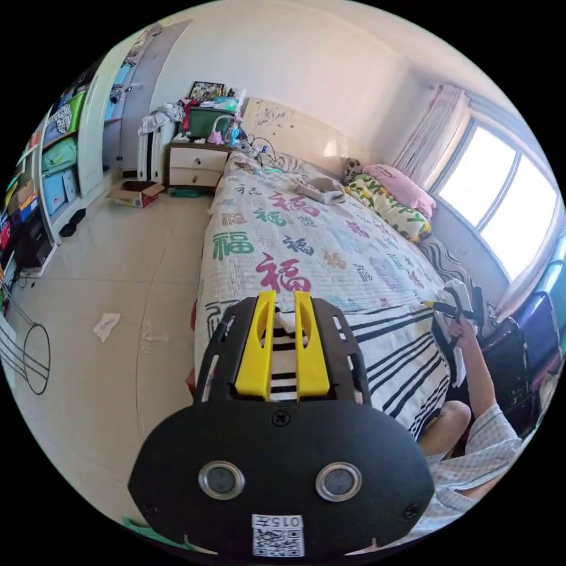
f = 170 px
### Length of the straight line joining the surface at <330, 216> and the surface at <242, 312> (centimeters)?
67.6

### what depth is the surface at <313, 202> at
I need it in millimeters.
698

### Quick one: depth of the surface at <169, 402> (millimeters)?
408

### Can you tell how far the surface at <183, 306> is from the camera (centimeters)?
65.6

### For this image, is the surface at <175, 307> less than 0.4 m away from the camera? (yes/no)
No

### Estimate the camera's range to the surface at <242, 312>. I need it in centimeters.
9.7

